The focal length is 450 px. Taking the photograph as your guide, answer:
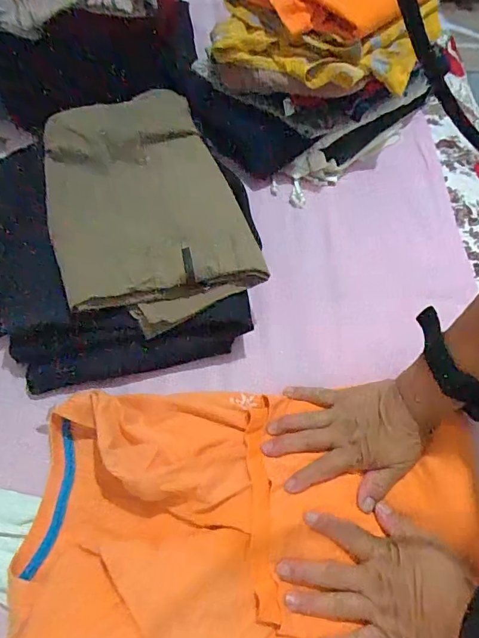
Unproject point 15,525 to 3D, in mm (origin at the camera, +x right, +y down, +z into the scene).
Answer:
(-196, 181, 398)

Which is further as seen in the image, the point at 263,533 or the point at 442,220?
the point at 442,220

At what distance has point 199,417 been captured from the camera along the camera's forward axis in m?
0.450

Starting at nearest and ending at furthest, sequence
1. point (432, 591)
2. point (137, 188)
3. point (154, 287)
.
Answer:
1. point (432, 591)
2. point (154, 287)
3. point (137, 188)

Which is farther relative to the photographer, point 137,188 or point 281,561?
point 137,188

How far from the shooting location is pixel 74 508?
39.6cm

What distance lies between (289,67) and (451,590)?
0.561 m

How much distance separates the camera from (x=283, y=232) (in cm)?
56.7

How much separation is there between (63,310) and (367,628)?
395mm

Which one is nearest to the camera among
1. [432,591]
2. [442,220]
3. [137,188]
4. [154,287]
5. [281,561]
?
[432,591]

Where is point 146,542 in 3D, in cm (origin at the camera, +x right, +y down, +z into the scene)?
(-7.9, 19.1, 38.6)

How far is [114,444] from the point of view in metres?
0.400

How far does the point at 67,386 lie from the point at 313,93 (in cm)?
44.3

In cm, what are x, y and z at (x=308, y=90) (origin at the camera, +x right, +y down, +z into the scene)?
(8.3, -27.7, 54.8)

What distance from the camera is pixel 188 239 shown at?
47.2 cm

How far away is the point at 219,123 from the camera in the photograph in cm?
63.6

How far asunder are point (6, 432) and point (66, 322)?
13.0 cm

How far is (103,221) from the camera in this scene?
478mm

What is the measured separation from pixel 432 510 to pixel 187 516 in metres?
0.220

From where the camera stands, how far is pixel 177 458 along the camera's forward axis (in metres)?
0.412

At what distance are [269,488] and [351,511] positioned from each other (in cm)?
7.9

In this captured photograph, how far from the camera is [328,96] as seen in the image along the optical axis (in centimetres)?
54.9

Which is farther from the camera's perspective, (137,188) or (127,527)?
(137,188)
